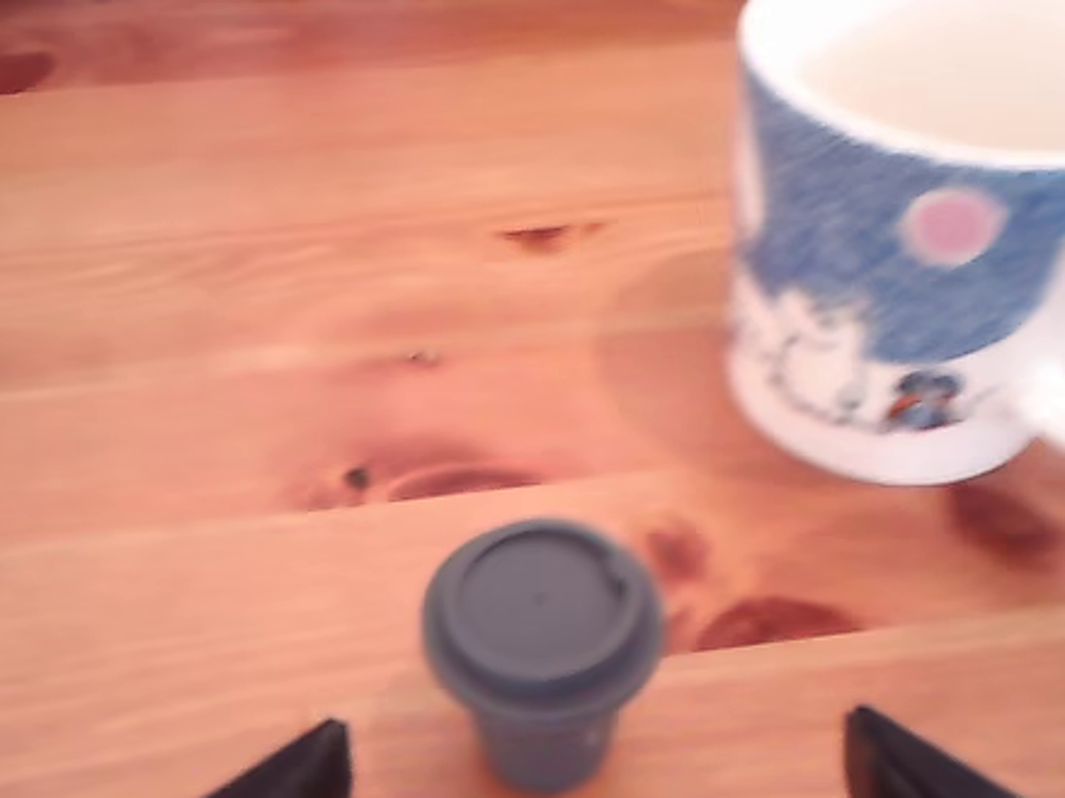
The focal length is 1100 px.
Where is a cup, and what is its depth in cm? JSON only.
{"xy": [544, 622], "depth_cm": 15.7}
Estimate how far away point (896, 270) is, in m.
0.192
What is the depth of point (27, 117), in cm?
32.6
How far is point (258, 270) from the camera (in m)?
0.278
